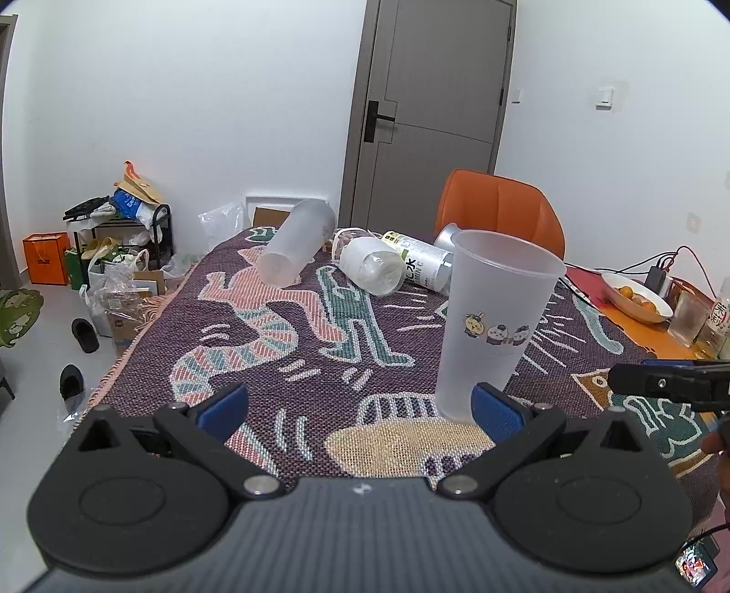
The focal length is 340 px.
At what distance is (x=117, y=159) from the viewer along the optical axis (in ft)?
4.715

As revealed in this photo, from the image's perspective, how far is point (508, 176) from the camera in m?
1.624

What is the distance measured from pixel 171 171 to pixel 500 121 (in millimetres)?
1864

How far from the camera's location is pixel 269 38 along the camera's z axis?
4.224 feet

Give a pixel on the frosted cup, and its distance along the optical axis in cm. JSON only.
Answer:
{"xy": [493, 314], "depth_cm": 20.4}

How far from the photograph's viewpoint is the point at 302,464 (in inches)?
8.26

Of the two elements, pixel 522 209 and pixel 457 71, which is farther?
pixel 457 71

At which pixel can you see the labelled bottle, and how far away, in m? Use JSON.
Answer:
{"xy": [421, 264], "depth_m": 0.456}

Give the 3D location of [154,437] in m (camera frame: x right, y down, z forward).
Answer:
(-0.058, 0.038, 0.078)

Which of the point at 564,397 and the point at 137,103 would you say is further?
the point at 137,103

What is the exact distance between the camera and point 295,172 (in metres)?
1.674

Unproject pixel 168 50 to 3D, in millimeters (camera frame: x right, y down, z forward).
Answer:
(-1023, -1353, 1199)

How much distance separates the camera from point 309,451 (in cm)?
22.1

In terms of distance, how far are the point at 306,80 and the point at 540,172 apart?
1239 mm

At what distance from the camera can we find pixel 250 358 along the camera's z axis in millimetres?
302

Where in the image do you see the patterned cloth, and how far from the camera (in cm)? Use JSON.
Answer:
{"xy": [297, 329], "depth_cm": 35.4}

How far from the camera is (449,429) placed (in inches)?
10.10

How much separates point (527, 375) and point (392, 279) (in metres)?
0.203

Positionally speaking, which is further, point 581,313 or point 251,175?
point 251,175

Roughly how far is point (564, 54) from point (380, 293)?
153.9 centimetres
